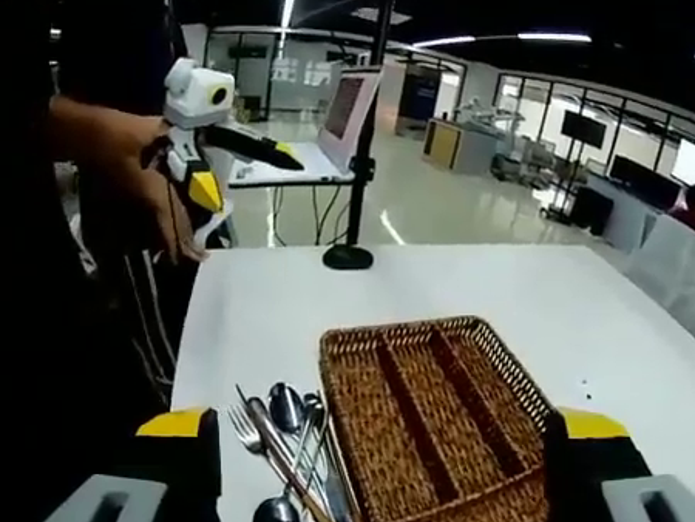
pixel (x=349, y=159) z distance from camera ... 27 inches.
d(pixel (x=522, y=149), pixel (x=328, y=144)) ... 212 inches.
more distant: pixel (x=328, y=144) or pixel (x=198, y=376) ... Pixel (x=328, y=144).
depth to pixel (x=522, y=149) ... 193 inches.
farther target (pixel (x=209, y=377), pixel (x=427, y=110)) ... Pixel (x=427, y=110).
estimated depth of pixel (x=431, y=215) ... 127 inches.
